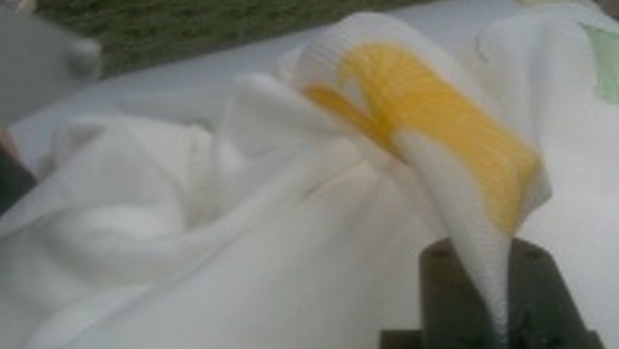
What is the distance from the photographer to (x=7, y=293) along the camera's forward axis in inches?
7.81

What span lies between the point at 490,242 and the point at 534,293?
0.036 feet

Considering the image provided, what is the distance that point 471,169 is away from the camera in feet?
0.36

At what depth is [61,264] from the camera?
19.7cm

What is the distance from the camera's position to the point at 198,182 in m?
0.21

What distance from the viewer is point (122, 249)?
196 millimetres

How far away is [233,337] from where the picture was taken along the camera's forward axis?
18.6cm

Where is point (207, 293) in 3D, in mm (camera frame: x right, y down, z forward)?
(-27, 32, 190)

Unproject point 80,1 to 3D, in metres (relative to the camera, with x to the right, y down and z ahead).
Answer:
(-0.099, -0.075, 0.332)

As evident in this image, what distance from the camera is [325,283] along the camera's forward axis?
0.19 m

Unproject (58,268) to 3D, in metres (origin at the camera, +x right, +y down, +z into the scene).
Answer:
(-0.067, 0.026, 0.198)

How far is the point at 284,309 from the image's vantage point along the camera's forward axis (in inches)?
7.47

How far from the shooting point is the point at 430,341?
78mm
